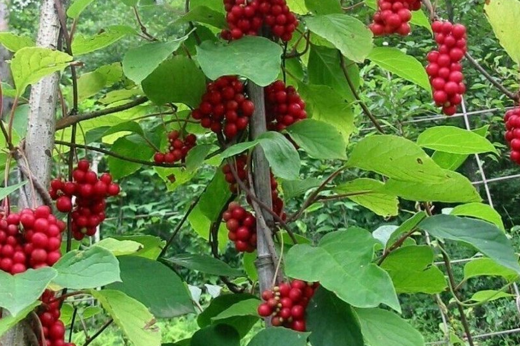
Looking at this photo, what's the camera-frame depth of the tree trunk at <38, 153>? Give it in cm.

That's 59.5 cm.

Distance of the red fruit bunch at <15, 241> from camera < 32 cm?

No.

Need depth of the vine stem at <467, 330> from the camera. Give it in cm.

64.8 cm or so.

